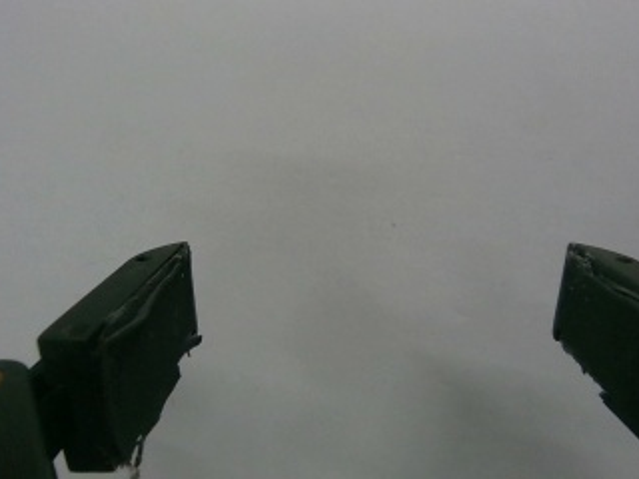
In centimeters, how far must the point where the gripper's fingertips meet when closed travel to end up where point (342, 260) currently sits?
4.1

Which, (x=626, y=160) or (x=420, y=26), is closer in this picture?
(x=626, y=160)

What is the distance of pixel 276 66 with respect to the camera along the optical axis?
20.4cm

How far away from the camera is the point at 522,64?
19.6cm

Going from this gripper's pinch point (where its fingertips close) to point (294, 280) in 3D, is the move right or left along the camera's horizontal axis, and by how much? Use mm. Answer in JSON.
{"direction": "left", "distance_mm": 22}

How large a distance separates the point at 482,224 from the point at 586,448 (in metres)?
0.08

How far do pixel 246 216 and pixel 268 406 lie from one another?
68 mm

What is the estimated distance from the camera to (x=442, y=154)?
17.3cm

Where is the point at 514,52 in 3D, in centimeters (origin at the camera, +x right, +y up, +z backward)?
(9.2, 8.8, -20.0)

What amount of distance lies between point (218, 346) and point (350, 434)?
4.9 cm

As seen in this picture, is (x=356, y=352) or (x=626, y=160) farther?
(x=626, y=160)

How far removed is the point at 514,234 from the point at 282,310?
3.42 inches

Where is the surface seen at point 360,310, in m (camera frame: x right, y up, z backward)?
(0.014, -0.023, -0.144)

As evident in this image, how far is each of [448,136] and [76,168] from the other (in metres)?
0.15

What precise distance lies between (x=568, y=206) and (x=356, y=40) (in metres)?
0.12

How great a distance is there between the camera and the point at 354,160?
174 mm

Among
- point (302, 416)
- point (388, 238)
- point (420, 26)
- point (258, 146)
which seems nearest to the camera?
point (302, 416)

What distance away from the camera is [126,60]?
0.21 meters

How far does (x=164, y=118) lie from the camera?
7.53 inches

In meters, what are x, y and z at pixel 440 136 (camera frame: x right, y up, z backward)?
(0.050, 0.043, -0.178)

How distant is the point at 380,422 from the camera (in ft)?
0.41

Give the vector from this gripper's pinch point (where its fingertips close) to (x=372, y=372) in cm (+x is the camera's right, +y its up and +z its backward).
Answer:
(0.3, -3.5, -2.2)

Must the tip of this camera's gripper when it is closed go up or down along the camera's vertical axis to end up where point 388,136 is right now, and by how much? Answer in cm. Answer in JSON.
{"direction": "up", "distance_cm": 4.9}

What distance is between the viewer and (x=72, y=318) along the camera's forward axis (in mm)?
68

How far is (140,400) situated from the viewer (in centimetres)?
7.2

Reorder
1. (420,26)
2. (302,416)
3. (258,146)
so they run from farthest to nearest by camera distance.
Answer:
(420,26) → (258,146) → (302,416)
